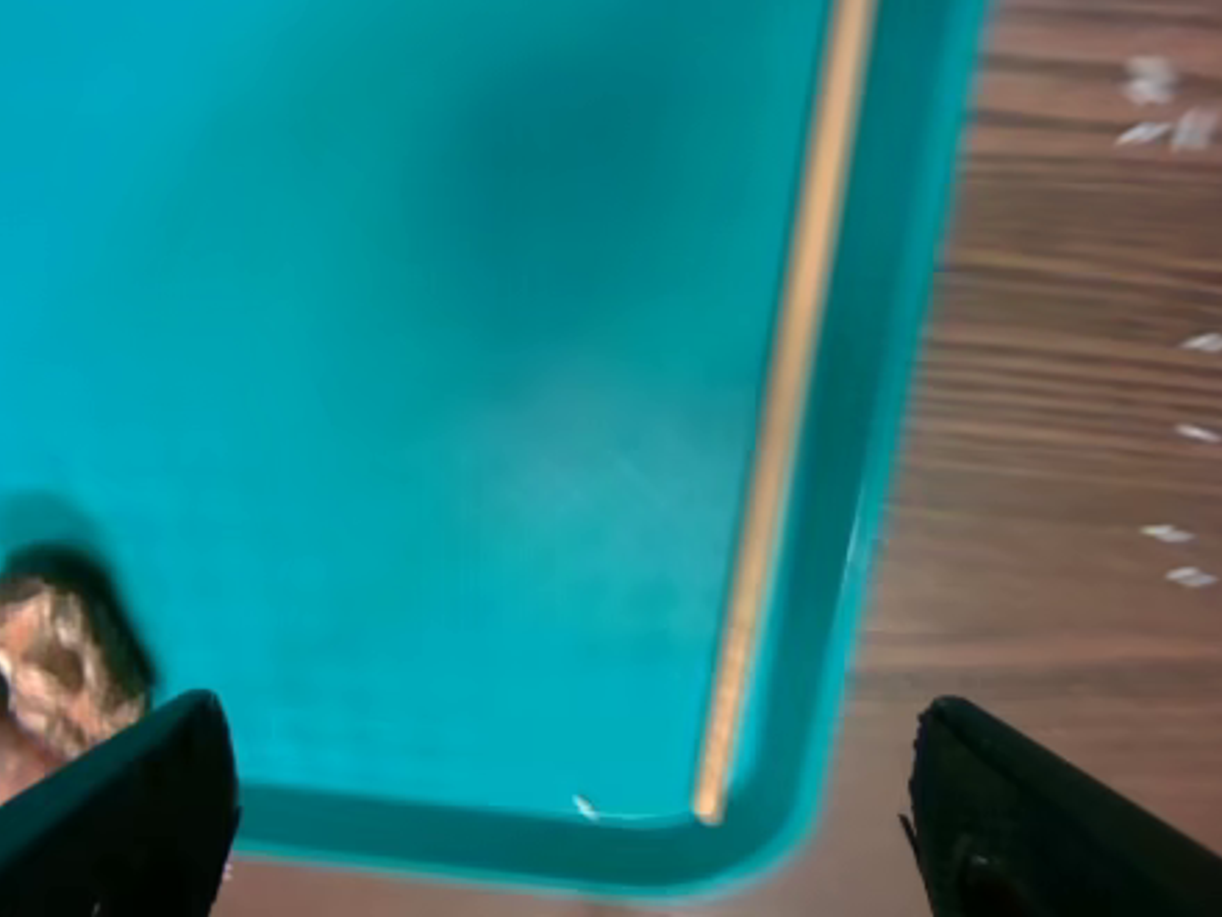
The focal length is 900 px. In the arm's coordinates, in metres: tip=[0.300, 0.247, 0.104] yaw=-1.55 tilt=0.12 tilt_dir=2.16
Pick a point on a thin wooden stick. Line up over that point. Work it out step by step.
Thin wooden stick: at (829, 190)
Going straight down, the gripper lands at: (623, 337)
Error right in the picture ~ 0.038 m
Error up in the picture ~ 0.032 m
Picture right, in the arm's axes = (cos(yaw), sin(yaw)) = (cos(-1.55), sin(-1.55)) = (0.021, -1.000)
Picture up, in the arm's axes = (-sin(yaw), cos(yaw)) = (1.000, 0.021)
Move = error right * picture right + error up * picture up = 0.038 * (0.021, -1.000) + 0.032 * (1.000, 0.021) = (0.033, -0.037) m
Goal = tip + move = (0.300, 0.247) + (0.033, -0.037) = (0.333, 0.210) m
Length of the move = sqrt(0.033**2 + (-0.037)**2) = 0.050 m
Lined up before the move (within 0.02 m)? 0.050 >= 0.02, so no
